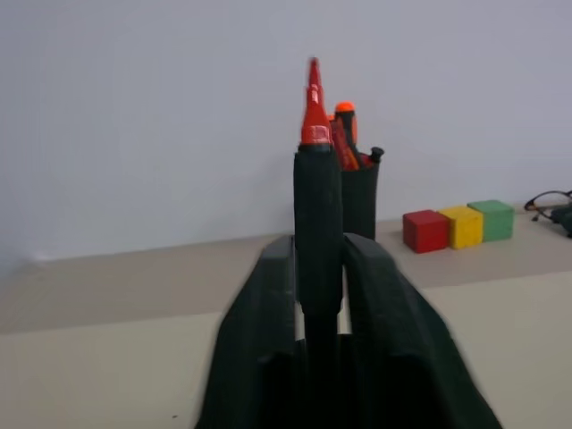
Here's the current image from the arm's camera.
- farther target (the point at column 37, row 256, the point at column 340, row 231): point at column 37, row 256
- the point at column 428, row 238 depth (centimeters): 42.7
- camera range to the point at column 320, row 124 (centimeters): 10.0
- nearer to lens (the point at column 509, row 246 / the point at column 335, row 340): point at column 335, row 340
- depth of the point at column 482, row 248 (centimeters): 41.9
